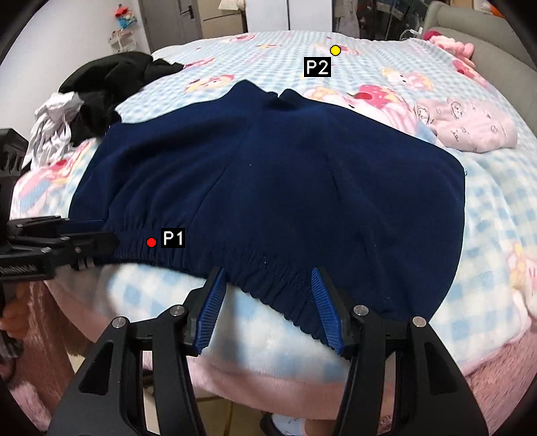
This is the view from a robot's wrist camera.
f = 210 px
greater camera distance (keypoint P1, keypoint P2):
Keypoint P2.
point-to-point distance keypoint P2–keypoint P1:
85 cm.
